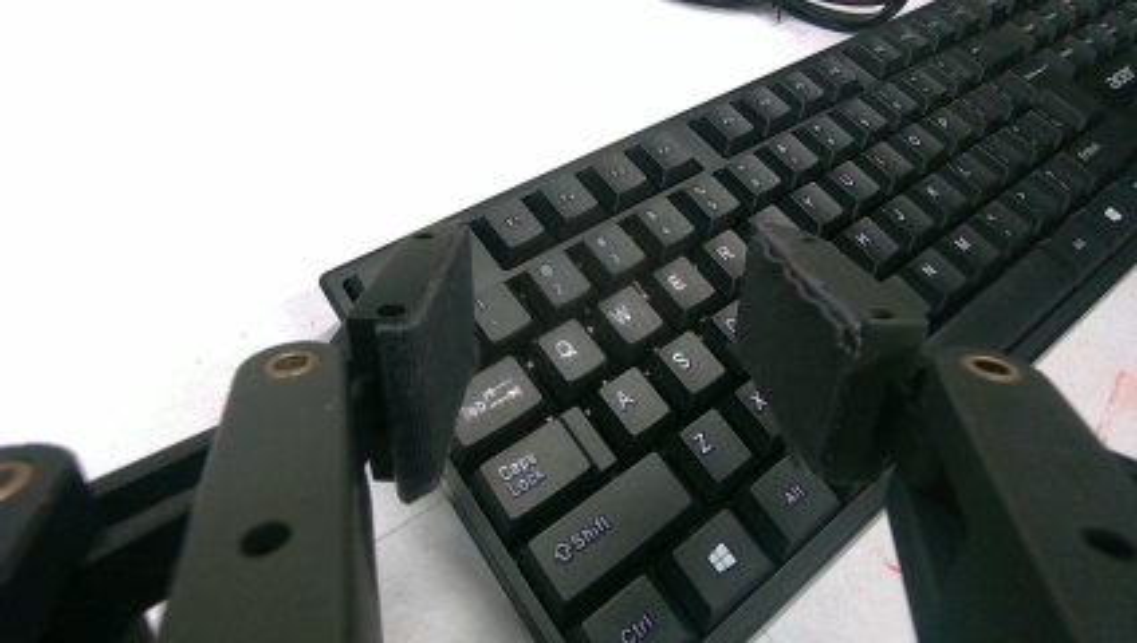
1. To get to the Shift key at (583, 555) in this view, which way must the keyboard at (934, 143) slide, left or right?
left
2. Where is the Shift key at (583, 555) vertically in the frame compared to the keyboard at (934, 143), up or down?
down
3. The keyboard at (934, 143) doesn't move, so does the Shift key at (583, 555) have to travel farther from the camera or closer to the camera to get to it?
farther
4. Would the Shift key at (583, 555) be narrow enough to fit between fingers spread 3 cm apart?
Yes
